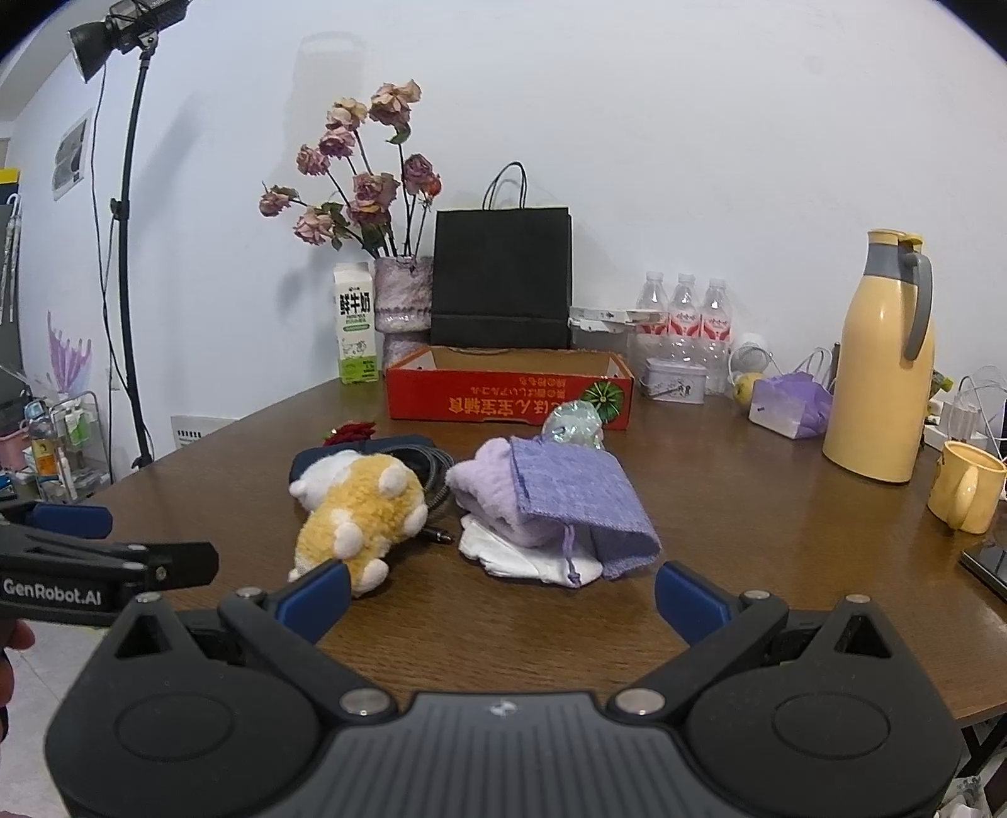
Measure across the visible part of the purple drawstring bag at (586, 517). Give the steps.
Actual span ≈ 11.0 cm
Edge pixels: (544, 441), (619, 576)
Span in the image = √((619 - 544)² + (576 - 441)²) = 154 px
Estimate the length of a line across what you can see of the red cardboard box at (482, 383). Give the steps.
Actual span ≈ 32.8 cm
Edge pixels: (385, 379), (632, 391)
Span in the image = √((632 - 385)² + (391 - 379)²) = 247 px
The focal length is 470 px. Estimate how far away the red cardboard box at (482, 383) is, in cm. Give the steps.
Distance = focal length × actual span / span in the image = 470 × 32.8 / 247 = 62.4 cm
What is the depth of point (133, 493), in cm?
39.7
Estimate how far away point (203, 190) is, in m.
0.965
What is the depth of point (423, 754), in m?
0.045
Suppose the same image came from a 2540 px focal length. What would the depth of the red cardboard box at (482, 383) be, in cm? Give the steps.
Distance = focal length × actual span / span in the image = 2540 × 32.8 / 247 = 337.3 cm
